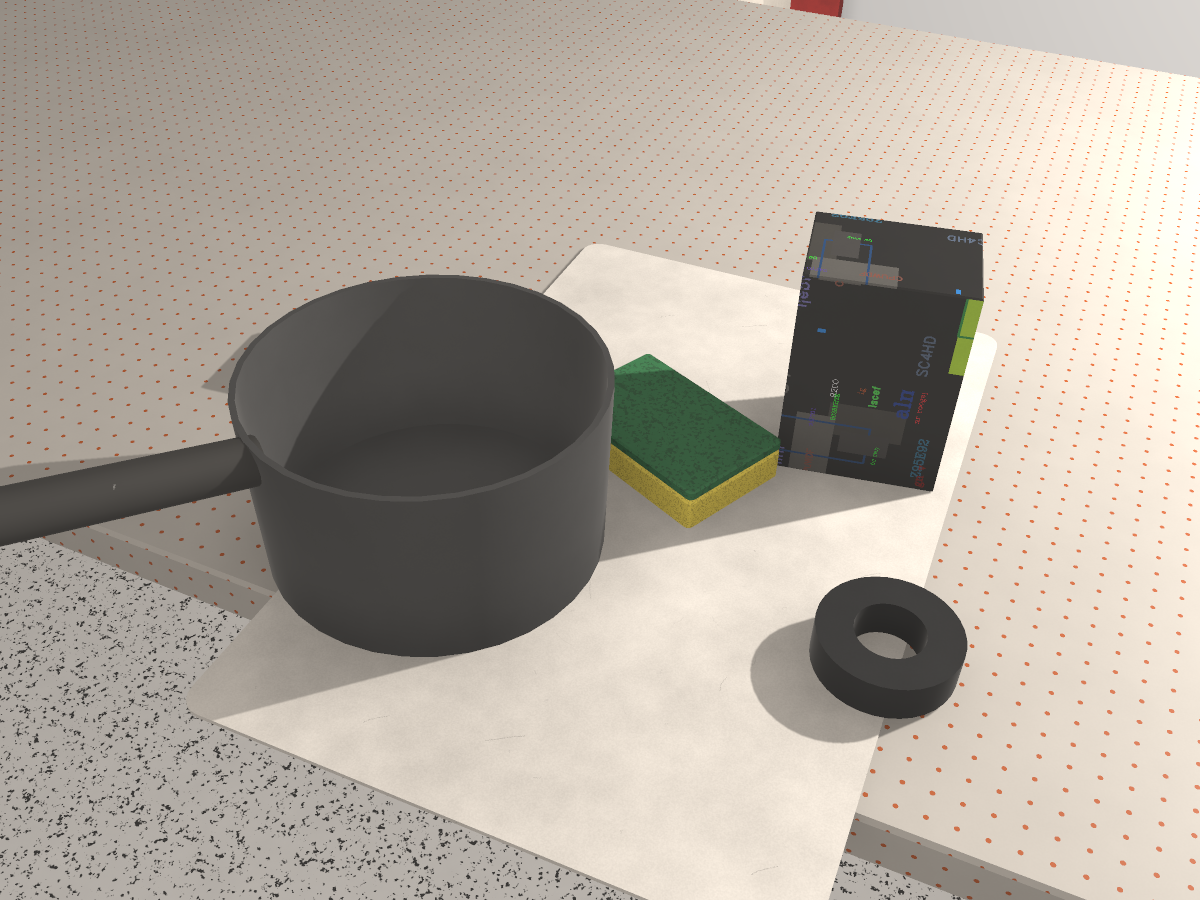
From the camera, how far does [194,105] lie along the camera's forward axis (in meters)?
0.97

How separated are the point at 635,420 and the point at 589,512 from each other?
0.10 metres

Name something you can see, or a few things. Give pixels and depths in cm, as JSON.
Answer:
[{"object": "sponge", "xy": [684, 443], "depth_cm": 59.9}]

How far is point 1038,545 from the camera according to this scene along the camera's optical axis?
58.7cm

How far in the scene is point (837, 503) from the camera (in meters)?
0.60

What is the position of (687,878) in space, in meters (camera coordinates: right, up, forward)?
(0.033, -0.161, 0.441)

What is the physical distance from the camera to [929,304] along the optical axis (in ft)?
1.79

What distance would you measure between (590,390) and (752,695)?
16.4cm

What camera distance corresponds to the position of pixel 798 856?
449 millimetres

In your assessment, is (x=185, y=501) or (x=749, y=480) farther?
(x=749, y=480)

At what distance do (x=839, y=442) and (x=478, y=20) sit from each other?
0.71 meters

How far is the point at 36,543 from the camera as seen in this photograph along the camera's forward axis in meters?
1.70

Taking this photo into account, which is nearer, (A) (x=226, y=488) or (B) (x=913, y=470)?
(A) (x=226, y=488)

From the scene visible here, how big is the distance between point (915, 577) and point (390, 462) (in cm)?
27.2

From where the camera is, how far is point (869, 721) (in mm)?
498

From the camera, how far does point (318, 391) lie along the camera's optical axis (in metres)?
0.59

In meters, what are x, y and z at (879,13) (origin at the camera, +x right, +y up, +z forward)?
(0.742, 1.159, 3.119)

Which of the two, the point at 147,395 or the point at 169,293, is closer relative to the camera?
the point at 147,395
